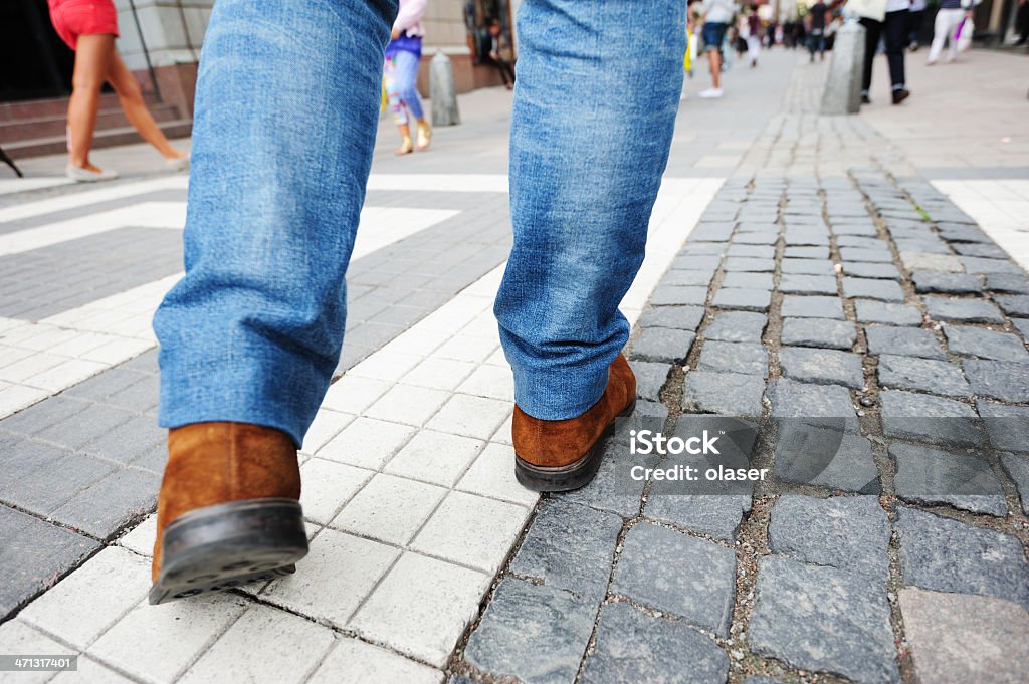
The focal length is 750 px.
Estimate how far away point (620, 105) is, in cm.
51.2
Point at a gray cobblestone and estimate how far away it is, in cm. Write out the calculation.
Location: (678, 575)
Edge pixels: (622, 548), (732, 602)
Size in pixels = √((732 − 622)² + (602 − 548)²) = 123 px
Physical size ≈ 8.8 cm
Distance from the camera = focal length × physical size / size in pixels = 750 × 8.8 / 123 = 53.7 cm
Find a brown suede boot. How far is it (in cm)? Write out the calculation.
Location: (226, 509)
Edge pixels: (187, 596), (259, 427)
Size in pixels = √((259 − 187)² + (596 − 427)²) = 184 px
Physical size ≈ 11.0 cm
Distance from the camera = focal length × physical size / size in pixels = 750 × 11.0 / 184 = 44.8 cm
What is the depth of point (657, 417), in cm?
67.9
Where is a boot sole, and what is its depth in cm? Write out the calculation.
Location: (229, 547)
Edge pixels: (152, 587), (301, 522)
Size in pixels = √((301 − 152)² + (587 − 522)²) = 163 px
Physical size ≈ 9.6 cm
Distance from the camera = focal length × physical size / size in pixels = 750 × 9.6 / 163 = 44.2 cm
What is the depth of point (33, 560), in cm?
57.0
